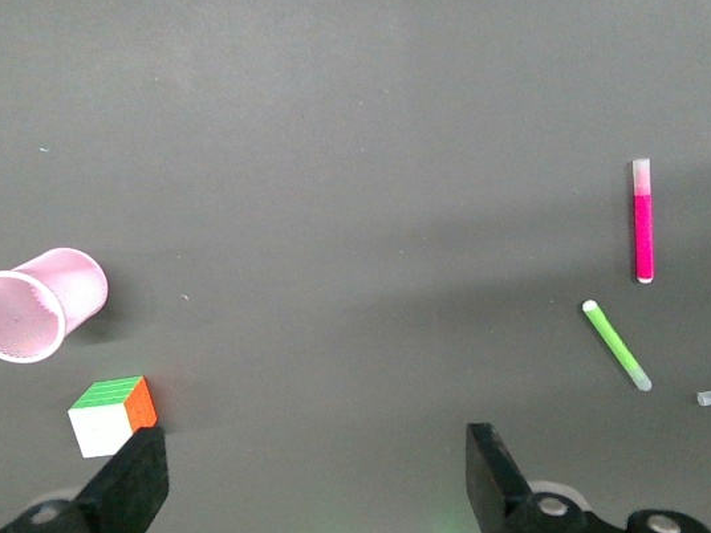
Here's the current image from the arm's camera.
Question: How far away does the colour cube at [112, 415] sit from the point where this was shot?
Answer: Approx. 53.5 cm

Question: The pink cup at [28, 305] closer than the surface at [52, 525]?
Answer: No

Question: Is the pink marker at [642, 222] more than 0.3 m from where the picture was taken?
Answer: Yes

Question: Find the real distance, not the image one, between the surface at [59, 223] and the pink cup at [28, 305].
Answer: Approx. 9.0 cm

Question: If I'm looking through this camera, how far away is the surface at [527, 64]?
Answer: Approx. 49.4 cm

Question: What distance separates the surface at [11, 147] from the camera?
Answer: Approx. 51.0 cm

